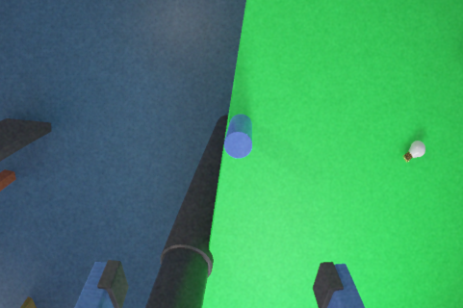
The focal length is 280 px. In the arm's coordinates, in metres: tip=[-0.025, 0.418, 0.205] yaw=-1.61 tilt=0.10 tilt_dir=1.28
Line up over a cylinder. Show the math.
Cylinder: pixel (239, 137)
Spot straight below the gripper: (238, 139)
Gap right in the image ≈ 0.000 m
Gap up in the image ≈ 0.002 m
Image right, in the arm's axes = (cos(yaw), sin(yaw)) = (cos(-1.61), sin(-1.61)) = (-0.039, -0.999)
Image up, in the arm's axes = (-sin(yaw), cos(yaw)) = (0.999, -0.039)
Move = gap right × image right + gap up × image up = 0.000 × (-0.039, -0.999) + 0.002 × (0.999, -0.039) = (0.002, 0.000) m
Goal = tip + move = (-0.025, 0.418) + (0.002, 0.000) = (-0.023, 0.418) m
Distance to move = √(0.002² + 0.000²) = 0.002 m
Already lined up (within 0.02 m)? 0.002 < 0.02, so yes
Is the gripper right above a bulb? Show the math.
Bulb: pixel (415, 150)
Spot straight below the gripper: (238, 139)
Gap right in the image ≈ 0.247 m
Gap up in the image ≈ -0.016 m
Image right, in the arm's axes = (cos(yaw), sin(yaw)) = (cos(-1.61), sin(-1.61)) = (-0.039, -0.999)
Image up, in the arm's axes = (-sin(yaw), cos(yaw)) = (0.999, -0.039)
Move = gap right × image right + gap up × image up = 0.247 × (-0.039, -0.999) + (-0.016) × (0.999, -0.039) = (-0.026, -0.246) m
Goal = tip + move = (-0.025, 0.418) + (-0.026, -0.246) = (-0.051, 0.172) m
Distance to move = √((-0.026)² + (-0.246)²) = 0.247 m
Lined up (within 0.02 m)? 0.247 ≥ 0.02, so no
